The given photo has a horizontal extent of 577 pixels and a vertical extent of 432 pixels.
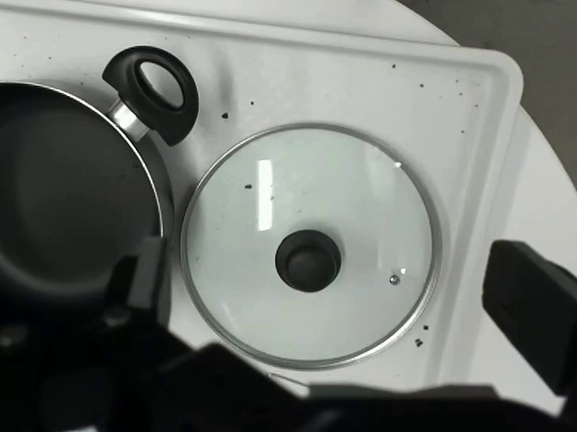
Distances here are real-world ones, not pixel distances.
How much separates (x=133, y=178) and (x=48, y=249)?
12.5 centimetres

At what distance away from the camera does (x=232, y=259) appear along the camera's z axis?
0.580 meters

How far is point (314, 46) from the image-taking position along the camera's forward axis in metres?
0.514

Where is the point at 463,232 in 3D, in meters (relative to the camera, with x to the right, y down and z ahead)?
(0.163, 0.015, 0.568)

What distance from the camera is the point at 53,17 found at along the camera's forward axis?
0.507 metres

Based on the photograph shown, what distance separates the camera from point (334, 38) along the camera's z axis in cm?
49.9

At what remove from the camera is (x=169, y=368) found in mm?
94

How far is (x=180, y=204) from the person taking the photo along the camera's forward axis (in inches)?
22.26

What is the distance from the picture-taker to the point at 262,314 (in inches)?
23.45

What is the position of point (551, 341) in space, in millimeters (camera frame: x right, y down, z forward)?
(59, 29, 141)

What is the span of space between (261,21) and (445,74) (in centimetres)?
17.1

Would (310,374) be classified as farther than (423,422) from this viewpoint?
Yes

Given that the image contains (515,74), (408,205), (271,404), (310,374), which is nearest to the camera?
(271,404)

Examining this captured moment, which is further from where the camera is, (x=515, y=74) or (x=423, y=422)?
(x=515, y=74)

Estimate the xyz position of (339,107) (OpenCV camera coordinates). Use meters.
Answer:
(0.046, -0.100, 0.538)

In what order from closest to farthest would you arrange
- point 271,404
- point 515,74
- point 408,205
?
point 271,404 → point 515,74 → point 408,205

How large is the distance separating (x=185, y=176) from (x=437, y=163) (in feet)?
0.779

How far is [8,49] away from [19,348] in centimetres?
50.5

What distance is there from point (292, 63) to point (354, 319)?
0.260 metres

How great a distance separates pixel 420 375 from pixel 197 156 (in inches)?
12.50

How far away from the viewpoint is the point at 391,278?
0.579 metres

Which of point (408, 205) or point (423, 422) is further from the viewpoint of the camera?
point (408, 205)

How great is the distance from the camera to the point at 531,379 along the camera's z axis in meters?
0.613
